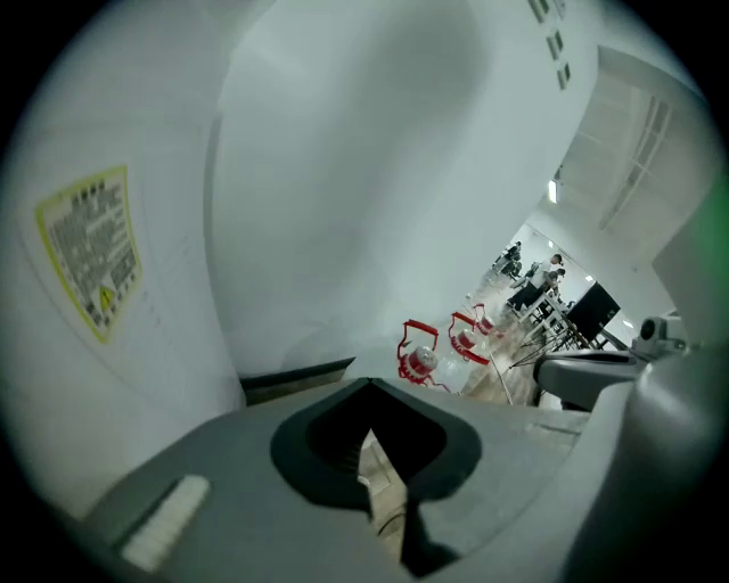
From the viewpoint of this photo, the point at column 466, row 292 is 78.1 cm away.
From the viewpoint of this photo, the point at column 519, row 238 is 372.3 cm away.
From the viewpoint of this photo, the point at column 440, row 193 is 30.8 cm away.
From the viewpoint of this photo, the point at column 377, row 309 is 51.9 cm away.
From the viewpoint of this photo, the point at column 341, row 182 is 22.6 cm away.
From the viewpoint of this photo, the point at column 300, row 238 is 26.1 cm away.
